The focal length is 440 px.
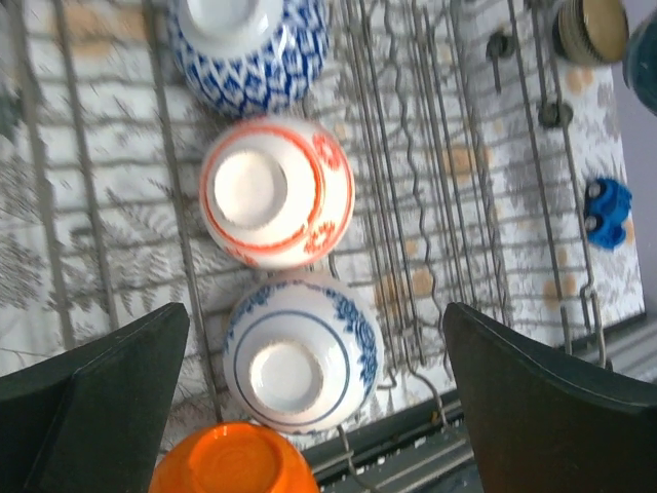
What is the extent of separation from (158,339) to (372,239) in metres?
0.310

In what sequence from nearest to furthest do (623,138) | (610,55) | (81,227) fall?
(81,227)
(610,55)
(623,138)

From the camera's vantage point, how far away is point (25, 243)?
0.903ft

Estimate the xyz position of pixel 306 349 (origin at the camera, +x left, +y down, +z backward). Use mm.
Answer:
(14, 63, -267)

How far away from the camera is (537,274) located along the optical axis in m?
0.545

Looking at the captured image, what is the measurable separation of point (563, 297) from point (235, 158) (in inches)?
19.10

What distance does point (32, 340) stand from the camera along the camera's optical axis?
0.895ft

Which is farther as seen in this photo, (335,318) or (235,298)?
(235,298)

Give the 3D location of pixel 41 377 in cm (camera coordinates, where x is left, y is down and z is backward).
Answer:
(5.4, 2.5, -8.1)

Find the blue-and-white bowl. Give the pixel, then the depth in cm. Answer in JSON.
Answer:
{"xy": [301, 349], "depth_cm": 26.8}

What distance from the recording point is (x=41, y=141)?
0.284 m

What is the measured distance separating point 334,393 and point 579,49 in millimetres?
537

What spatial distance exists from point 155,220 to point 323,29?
179mm

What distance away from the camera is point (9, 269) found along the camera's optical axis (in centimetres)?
27.0

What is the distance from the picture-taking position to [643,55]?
405 millimetres

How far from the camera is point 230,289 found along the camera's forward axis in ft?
1.124

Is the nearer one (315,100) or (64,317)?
(64,317)

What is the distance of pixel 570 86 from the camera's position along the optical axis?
0.616m
